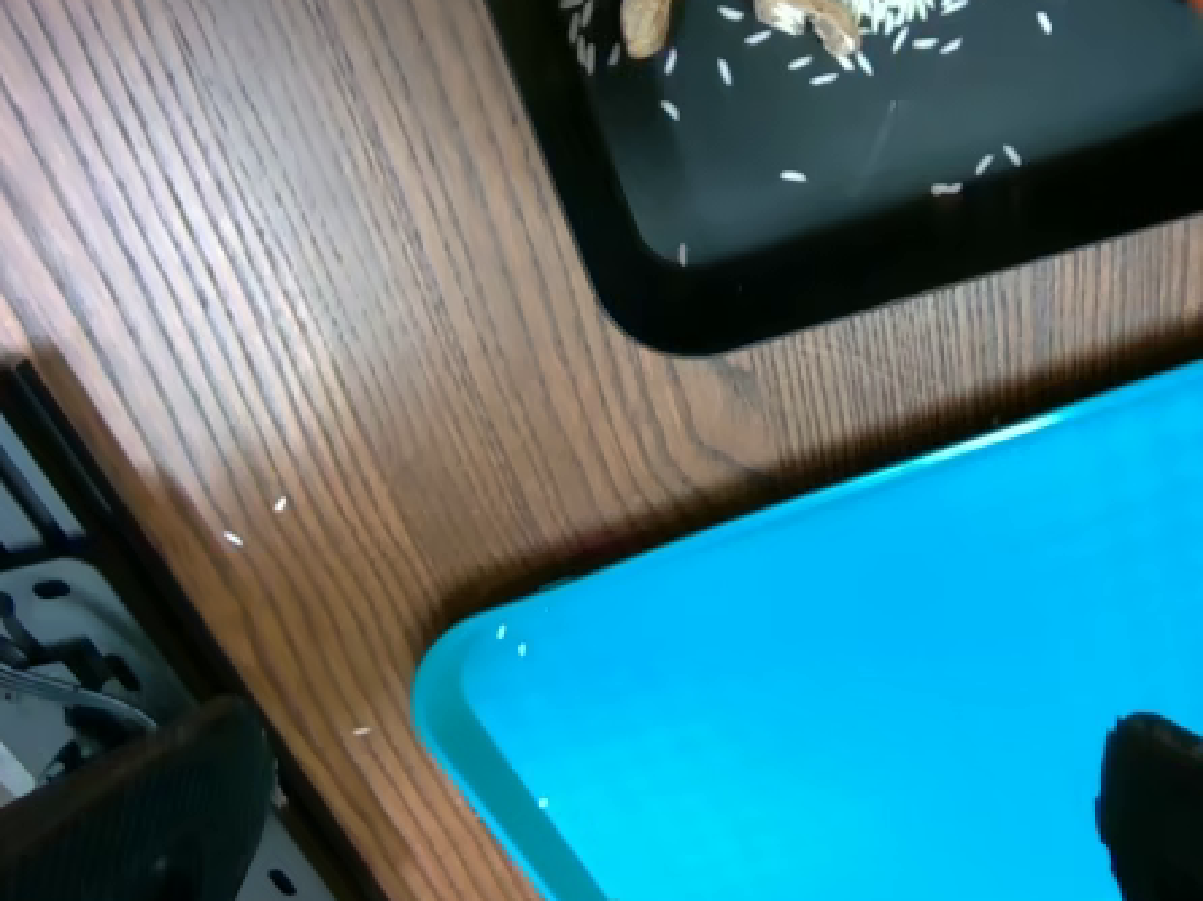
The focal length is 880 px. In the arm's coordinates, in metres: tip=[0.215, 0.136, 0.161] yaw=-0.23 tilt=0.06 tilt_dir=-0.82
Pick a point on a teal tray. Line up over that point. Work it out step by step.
Teal tray: at (772, 727)
Going straight down, the gripper lands at: (658, 282)
Gap right in the picture ≈ 0.042 m
Gap up in the picture ≈ -0.177 m
Picture right, in the arm's axes = (cos(yaw), sin(yaw)) = (cos(-0.23), sin(-0.23)) = (0.974, -0.228)
Picture up, in the arm's axes = (-sin(yaw), cos(yaw)) = (0.228, 0.974)
Move = gap right · picture right + gap up · picture up = 0.042 · (0.974, -0.228) + (-0.177) · (0.228, 0.974) = (0.001, -0.182) m
Goal = tip + move = (0.215, 0.136) + (0.001, -0.182) = (0.216, -0.046) m
Distance to move = √(0.001² + (-0.182)²) = 0.182 m
Lined up already (within 0.02 m)? 0.182 ≥ 0.02, so no
